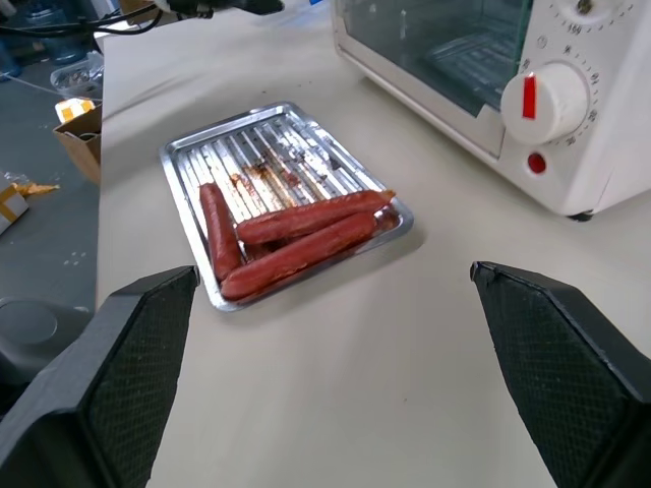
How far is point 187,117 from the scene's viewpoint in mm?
423

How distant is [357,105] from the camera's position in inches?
15.48

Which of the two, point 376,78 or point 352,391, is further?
point 376,78

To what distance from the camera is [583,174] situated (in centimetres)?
20.6

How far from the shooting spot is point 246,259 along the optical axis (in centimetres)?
25.3

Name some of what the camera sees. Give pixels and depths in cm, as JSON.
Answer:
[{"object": "tray", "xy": [285, 198], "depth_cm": 29.7}]

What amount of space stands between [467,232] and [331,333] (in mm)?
112

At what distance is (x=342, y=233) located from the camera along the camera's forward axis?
9.46 inches

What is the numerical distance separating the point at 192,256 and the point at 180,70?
361 millimetres

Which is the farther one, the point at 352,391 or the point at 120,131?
the point at 120,131

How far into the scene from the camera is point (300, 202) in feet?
0.951

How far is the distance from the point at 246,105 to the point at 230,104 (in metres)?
0.021

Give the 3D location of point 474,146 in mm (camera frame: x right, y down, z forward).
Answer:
(105, -66, 272)

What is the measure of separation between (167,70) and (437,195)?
42.2 cm

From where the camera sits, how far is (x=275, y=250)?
25.5 centimetres

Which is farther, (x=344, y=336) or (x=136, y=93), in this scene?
(x=136, y=93)

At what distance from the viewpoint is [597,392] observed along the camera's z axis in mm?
60

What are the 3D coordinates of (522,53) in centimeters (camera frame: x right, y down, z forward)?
(10.7, -10.1, 21.0)
